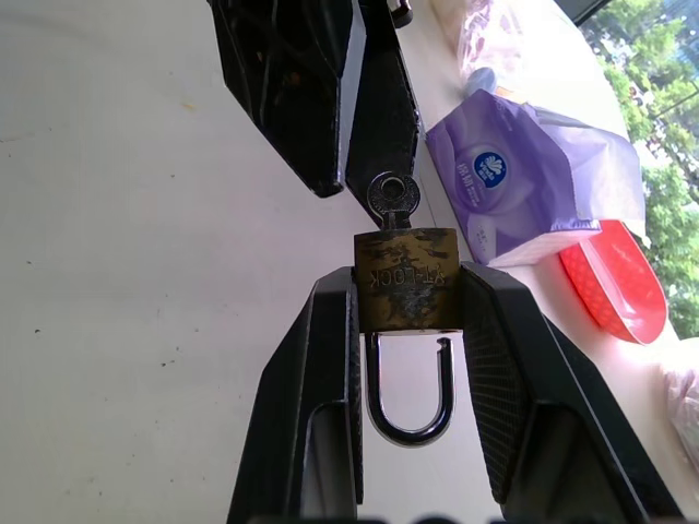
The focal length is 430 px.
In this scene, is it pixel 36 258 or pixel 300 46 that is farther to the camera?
pixel 36 258

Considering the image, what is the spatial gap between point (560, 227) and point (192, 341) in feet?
0.850

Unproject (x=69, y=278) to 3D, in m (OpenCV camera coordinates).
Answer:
(-0.105, 0.007, 0.163)

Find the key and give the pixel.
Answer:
(394, 201)

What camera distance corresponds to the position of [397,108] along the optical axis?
120 millimetres

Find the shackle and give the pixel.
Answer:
[410, 388]

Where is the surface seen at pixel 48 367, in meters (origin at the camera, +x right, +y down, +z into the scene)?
(-0.102, 0.037, 0.147)

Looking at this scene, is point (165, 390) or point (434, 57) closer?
point (165, 390)

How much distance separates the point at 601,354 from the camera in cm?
41.4

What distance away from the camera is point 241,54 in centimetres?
8.6

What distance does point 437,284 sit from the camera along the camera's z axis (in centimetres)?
9.4

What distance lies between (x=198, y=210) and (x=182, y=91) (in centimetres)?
7.7

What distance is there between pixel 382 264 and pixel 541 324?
0.037 metres

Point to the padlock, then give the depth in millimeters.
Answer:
[405,280], 95 millimeters

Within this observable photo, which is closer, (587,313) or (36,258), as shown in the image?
(36,258)

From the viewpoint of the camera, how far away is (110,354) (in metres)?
0.160

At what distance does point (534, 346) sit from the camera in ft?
0.216

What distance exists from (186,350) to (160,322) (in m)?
0.016

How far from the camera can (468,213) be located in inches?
14.01

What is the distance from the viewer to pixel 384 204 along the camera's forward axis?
0.107 meters
